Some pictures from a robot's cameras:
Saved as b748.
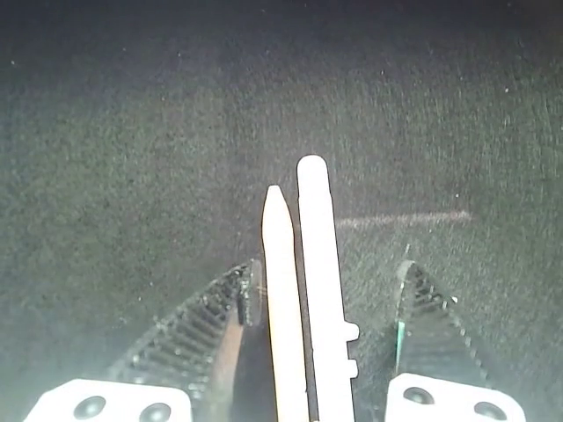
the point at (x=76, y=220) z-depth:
14.4 cm
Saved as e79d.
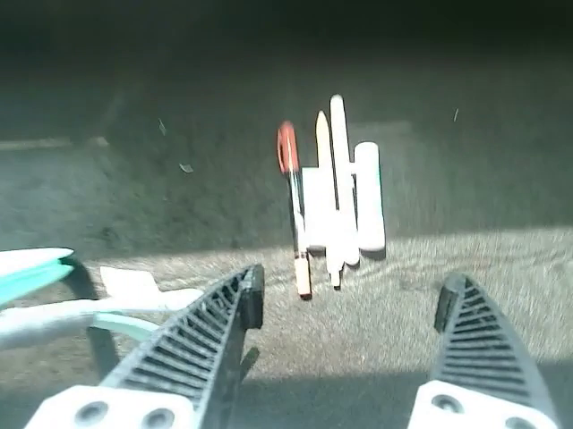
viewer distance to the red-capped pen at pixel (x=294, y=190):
30.8 cm
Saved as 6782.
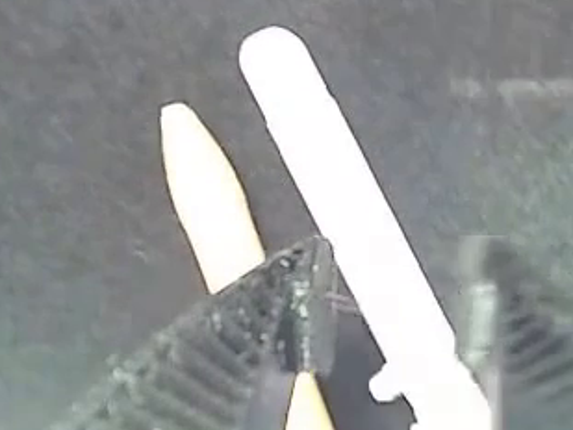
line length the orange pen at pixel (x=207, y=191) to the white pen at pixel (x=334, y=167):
2.3 cm
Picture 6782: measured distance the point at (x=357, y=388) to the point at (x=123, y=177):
5.7 cm
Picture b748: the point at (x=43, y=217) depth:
14.4 cm
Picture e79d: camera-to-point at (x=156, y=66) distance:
33.8 cm
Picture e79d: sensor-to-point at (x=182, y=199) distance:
30.2 cm
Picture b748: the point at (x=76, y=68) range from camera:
15.0 cm
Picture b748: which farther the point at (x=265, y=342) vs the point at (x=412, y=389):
the point at (x=265, y=342)
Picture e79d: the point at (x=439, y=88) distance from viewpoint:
34.3 cm
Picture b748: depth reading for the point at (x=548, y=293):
15.3 cm
